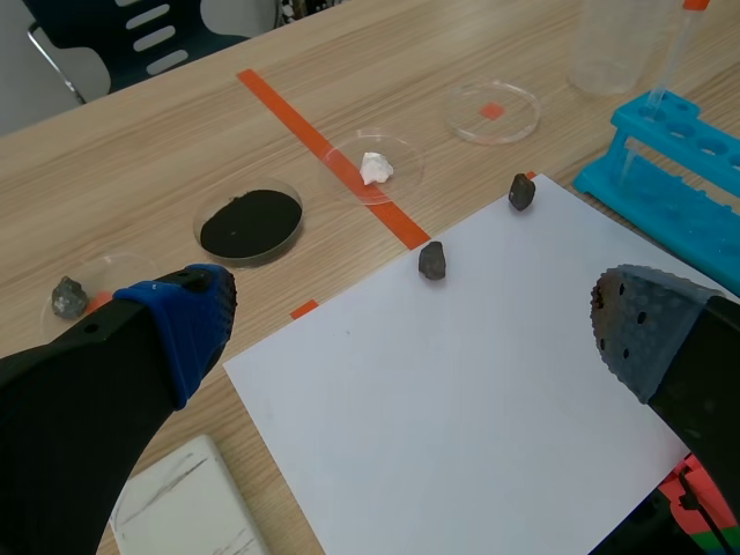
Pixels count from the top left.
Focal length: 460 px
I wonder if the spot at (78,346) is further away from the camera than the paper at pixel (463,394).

no

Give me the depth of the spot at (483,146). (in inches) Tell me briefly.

16.1 in, roughly.

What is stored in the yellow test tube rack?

The rack is blue rather than yellow, and it holds a clear tube.

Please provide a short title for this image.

Robotic gripper above a laboratory-style tabletop

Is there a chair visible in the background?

Yes, there is.

